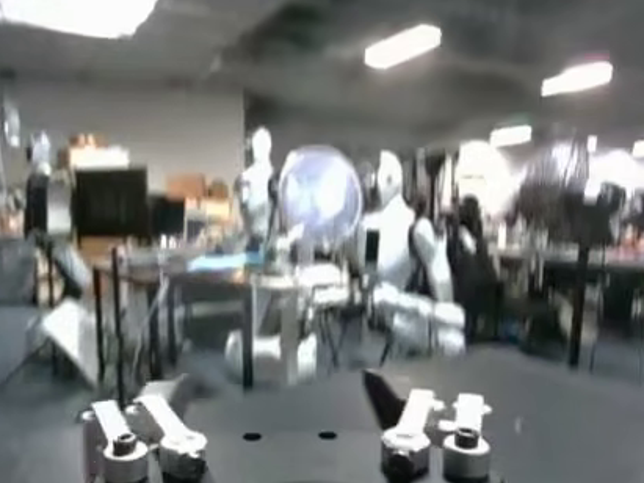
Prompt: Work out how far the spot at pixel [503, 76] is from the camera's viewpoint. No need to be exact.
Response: 6.6 m.

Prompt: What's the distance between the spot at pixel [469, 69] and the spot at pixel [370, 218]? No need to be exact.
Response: 5.2 m.

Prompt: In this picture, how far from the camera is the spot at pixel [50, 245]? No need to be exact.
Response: 3.4 m.

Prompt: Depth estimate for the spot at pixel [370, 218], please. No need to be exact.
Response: 2.2 m.

